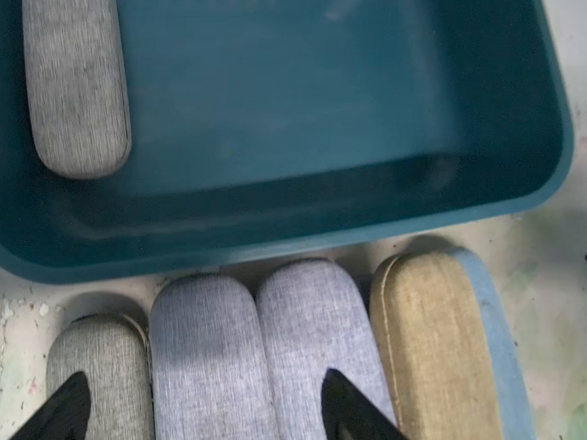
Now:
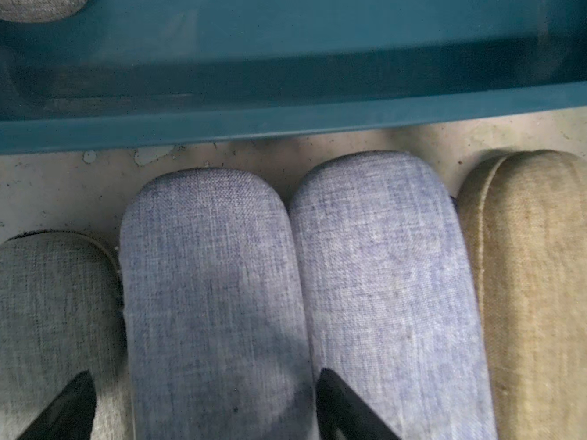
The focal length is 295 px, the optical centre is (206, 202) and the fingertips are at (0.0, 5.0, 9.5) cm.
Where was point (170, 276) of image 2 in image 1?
[180, 348]
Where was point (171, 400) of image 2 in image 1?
[182, 429]
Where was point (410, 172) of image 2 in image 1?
[328, 274]
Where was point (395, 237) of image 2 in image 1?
[319, 317]
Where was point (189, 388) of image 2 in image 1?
[193, 421]
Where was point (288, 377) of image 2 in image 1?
[257, 413]
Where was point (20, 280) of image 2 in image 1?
[82, 351]
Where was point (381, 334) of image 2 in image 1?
[316, 382]
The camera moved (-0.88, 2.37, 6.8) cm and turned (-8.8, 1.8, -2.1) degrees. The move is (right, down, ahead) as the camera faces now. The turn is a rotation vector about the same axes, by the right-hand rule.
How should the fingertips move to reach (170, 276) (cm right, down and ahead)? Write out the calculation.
In image 1: (180, 348)
Lens distortion: small, but non-square pixels can throw off triangulation
Depth by eye ~ 9.3 cm
Right of the camera = (x - centre x) * depth / focal length = (170 - 206) * 9.3 / 295 = -1.1 cm
Down from the camera = (y - centre y) * depth / focal length = (276 - 202) * 9.3 / 295 = 2.3 cm
Offset = (right, down, depth) - fingertips = (-1.1, 2.3, 9.3) - (0.0, 5.0, 9.5) = (-1.1, -2.7, -0.2) cm
If I closed now, would that point be between the fingertips? no
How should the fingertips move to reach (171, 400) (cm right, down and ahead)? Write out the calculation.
In image 1: (182, 429)
Lens distortion: small, but non-square pixels can throw off triangulation
Depth by eye ~ 8.9 cm
Right of the camera ~ -1.1 cm
Down from the camera ~ 5.6 cm
Offset = (right, down, depth) - fingertips = (-1.1, 5.6, 8.9) - (0.0, 5.0, 9.5) = (-1.1, 0.6, -0.6) cm
If I closed now, would that point be between the fingertips? yes
